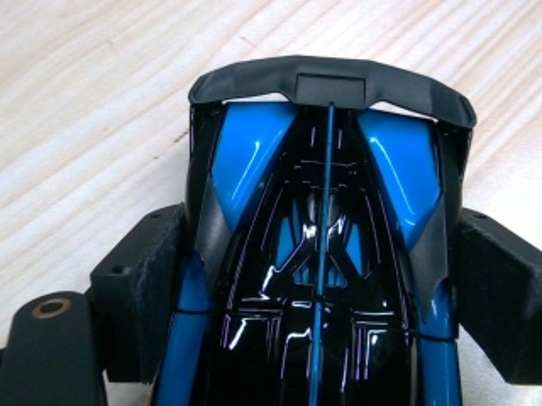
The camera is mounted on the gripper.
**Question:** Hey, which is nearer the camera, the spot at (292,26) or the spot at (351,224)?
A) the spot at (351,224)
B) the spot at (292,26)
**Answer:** A) the spot at (351,224)

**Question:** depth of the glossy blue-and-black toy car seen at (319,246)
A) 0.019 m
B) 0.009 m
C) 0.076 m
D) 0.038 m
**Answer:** C) 0.076 m

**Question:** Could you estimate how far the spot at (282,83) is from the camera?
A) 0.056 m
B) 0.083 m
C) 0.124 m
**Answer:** B) 0.083 m

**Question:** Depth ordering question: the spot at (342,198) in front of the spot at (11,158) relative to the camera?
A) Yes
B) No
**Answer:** A) Yes

